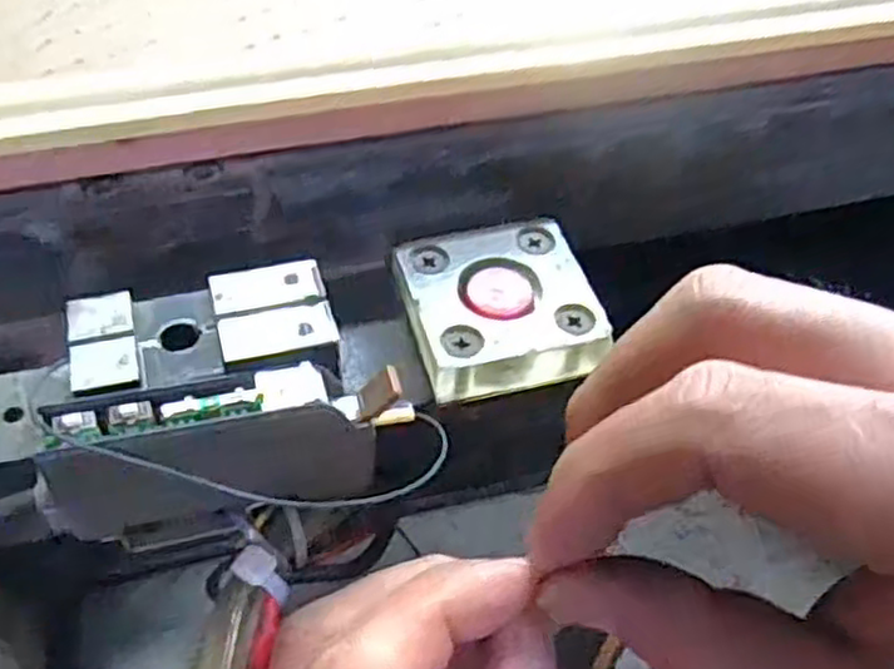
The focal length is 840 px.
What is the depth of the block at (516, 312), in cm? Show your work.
Edge pixels: (415, 347), (605, 309)
Physical span ≈ 4.4 cm
Apparent span = √((605 - 415)² + (347 - 309)²) = 194 px
Depth = focal length × physical span / apparent span = 840 × 4.4 / 194 = 19.1 cm
